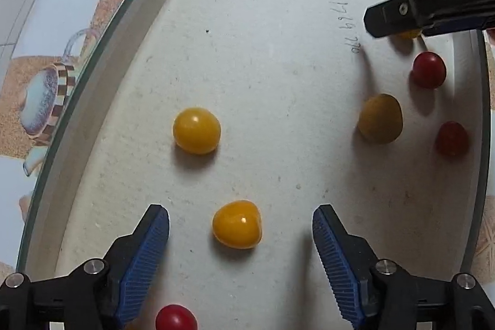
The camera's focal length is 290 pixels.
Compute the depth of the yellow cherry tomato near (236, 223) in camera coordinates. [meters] The yellow cherry tomato near (236, 223) sits about 0.117 meters away.
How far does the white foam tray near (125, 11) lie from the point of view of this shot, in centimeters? Approximately 12.8 centimeters.
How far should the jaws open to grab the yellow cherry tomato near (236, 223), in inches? 0.8 inches
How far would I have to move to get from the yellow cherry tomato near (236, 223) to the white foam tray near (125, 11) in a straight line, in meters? Approximately 0.114 meters.
